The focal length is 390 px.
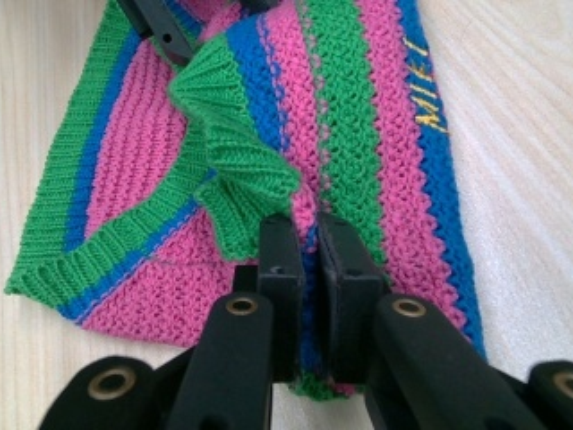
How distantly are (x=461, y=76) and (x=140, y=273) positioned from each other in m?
0.133

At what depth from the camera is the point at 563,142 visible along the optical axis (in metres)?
0.132

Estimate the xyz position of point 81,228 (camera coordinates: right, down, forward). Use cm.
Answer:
(-7.4, 0.5, 13.6)

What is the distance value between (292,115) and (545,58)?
10.4 centimetres

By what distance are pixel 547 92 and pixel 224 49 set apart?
0.112 meters

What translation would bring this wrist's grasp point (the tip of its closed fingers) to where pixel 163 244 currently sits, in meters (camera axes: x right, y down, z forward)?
(-0.040, 0.003, 0.005)

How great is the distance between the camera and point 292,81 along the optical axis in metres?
0.106

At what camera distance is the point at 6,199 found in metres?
0.161

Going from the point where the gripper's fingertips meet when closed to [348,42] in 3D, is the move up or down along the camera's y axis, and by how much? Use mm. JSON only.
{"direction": "up", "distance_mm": 54}

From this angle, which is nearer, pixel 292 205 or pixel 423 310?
pixel 423 310

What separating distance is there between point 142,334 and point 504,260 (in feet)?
0.355

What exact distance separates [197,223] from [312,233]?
1.66 inches

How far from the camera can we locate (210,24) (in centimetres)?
16.2

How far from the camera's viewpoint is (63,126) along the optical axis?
165 millimetres

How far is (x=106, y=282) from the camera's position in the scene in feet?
0.375

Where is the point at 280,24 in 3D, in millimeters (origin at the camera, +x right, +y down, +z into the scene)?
(-2, -54, 111)

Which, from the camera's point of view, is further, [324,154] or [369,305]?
[324,154]

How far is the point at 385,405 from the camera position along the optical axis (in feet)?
0.219

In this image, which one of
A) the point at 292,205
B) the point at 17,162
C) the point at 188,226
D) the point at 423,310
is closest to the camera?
the point at 423,310

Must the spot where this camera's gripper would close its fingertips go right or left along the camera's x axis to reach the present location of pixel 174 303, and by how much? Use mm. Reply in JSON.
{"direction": "left", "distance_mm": 33}

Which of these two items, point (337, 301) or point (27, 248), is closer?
point (337, 301)

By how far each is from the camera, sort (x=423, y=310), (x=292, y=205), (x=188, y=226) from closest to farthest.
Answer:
(x=423, y=310) < (x=292, y=205) < (x=188, y=226)

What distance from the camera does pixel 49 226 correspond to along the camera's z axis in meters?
0.137

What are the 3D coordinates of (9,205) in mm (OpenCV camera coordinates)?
(-119, -4, 159)

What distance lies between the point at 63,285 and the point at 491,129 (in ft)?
0.494

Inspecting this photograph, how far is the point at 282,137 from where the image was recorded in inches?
4.18

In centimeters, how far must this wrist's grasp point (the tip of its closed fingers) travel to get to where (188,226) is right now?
3.3
